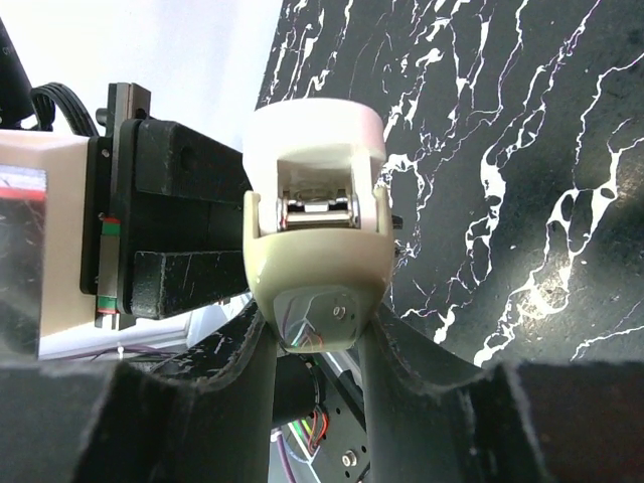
Q: How much jaw opening does the stapler require? Report lengths in centimeters. Tell me briefly.
A: The stapler: about 3.6 cm.
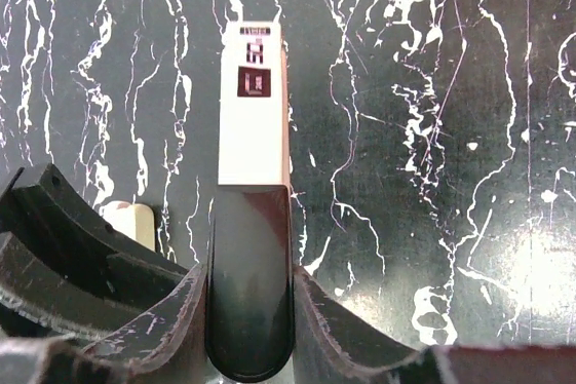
Q: How much jaw opening does the dark label require? Report lengths in centimeters. Tell me briefly.
A: The dark label: about 1.3 cm.
